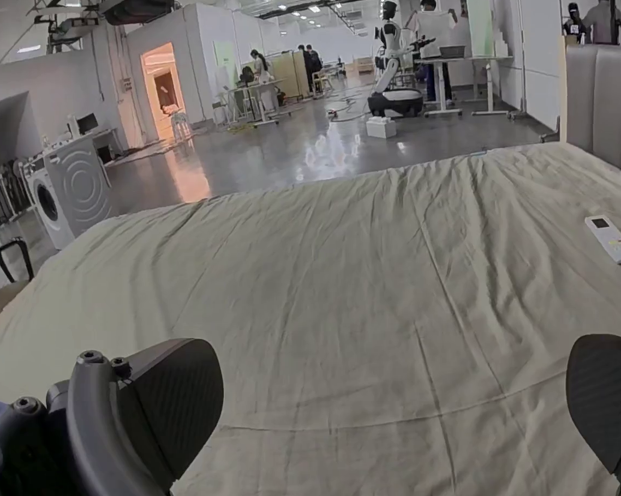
distance camera to pixel column 262, row 293:
22in.
distance from camera to pixel column 192, row 14:
208in.
farther of pixel column 441, row 197 and pixel column 128, row 105:
Pixel column 128, row 105.
pixel column 456, row 367 camera distance:
13in.
line length pixel column 341, row 288 to pixel column 262, row 293:
6in.
pixel column 341, row 288 z distance from camera:
21in.
distance from camera to pixel column 575, row 72:
22in.
